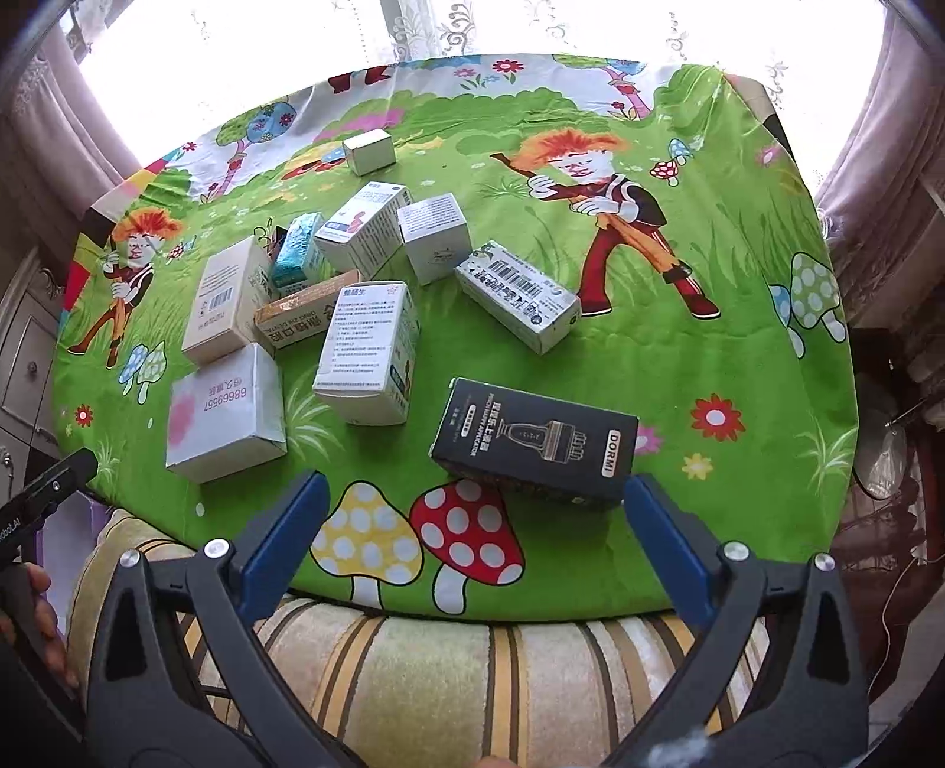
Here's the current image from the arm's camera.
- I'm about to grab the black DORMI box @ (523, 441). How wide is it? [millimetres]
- 40 millimetres
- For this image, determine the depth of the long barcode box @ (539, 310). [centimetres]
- 18.8 centimetres
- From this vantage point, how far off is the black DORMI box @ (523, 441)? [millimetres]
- 144 millimetres
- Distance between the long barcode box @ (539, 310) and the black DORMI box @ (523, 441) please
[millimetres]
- 76 millimetres
